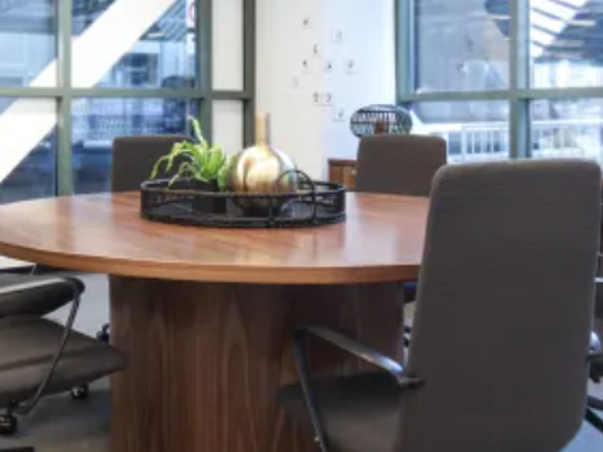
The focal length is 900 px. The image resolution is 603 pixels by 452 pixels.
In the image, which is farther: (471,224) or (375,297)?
(375,297)

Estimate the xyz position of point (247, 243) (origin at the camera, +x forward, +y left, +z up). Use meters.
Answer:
(2.21, 0.13, -0.04)

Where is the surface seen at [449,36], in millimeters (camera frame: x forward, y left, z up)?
(6829, -1014, 1337)

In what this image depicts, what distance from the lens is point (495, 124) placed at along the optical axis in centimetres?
648

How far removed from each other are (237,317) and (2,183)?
4128 millimetres

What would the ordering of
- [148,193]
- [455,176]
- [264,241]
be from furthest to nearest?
[148,193]
[264,241]
[455,176]

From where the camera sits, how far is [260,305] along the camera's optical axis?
2362 millimetres

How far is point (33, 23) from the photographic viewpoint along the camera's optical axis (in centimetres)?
618

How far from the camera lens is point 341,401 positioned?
198 centimetres

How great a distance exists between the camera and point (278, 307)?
7.78 ft

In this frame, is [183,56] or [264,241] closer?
[264,241]

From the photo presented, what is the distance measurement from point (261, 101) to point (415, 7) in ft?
4.28

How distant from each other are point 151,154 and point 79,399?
4.30ft

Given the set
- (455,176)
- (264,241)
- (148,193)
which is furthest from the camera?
(148,193)

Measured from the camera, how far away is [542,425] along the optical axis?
67.7 inches

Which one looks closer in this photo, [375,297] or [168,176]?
[375,297]

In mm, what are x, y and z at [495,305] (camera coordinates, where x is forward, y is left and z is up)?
(1617, -320, -138)

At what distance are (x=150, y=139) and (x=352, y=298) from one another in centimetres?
204

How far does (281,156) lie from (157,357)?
2.43 ft

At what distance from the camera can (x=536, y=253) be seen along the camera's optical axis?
1.62 m

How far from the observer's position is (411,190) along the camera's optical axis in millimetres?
3939

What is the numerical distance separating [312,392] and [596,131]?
4.42 metres

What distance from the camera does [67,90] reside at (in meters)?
6.20
